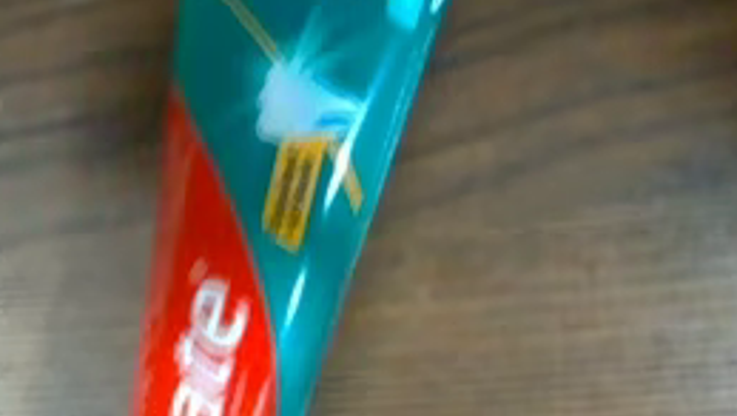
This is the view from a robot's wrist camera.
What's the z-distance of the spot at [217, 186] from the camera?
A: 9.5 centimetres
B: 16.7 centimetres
A: 9.5 centimetres
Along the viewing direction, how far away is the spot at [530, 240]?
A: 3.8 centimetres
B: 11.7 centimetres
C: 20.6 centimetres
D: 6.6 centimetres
B: 11.7 centimetres
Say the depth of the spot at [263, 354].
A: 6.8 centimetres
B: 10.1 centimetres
B: 10.1 centimetres
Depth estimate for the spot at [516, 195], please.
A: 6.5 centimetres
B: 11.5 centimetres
B: 11.5 centimetres
